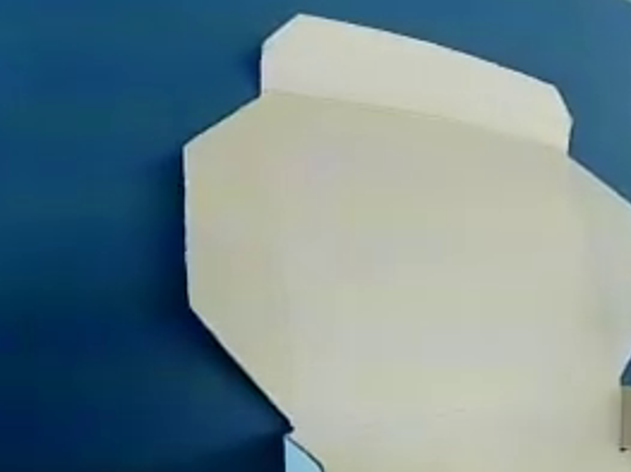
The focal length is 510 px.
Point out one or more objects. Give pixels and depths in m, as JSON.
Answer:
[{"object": "flat box", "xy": [428, 269], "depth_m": 0.210}]

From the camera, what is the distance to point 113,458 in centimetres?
14.4

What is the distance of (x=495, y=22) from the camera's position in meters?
0.307

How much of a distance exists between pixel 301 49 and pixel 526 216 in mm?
136

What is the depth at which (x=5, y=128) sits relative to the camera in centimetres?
17.1

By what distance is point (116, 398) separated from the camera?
0.496ft

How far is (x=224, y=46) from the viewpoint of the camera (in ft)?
0.716

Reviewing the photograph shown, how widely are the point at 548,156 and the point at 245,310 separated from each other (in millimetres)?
201

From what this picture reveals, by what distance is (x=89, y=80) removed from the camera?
19.0cm

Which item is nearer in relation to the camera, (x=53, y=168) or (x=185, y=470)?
(x=185, y=470)

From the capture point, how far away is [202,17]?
22.1cm

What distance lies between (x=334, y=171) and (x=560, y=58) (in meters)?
0.230

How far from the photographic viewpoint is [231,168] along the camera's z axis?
0.183m

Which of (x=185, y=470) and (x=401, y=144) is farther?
(x=401, y=144)

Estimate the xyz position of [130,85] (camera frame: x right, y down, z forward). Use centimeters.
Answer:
(-7.5, -6.6, 19.5)

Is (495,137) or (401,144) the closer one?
(401,144)

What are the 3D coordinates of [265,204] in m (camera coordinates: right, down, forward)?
(-0.019, -0.012, 0.189)

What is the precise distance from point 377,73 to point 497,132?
0.077 meters
